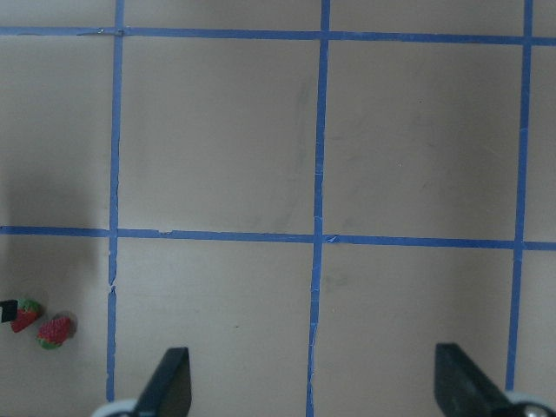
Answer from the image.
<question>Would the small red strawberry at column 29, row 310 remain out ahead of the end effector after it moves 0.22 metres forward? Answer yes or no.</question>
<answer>yes</answer>
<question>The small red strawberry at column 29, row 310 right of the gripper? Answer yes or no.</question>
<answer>no</answer>
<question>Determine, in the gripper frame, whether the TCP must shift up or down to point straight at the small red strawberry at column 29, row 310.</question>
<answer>down</answer>
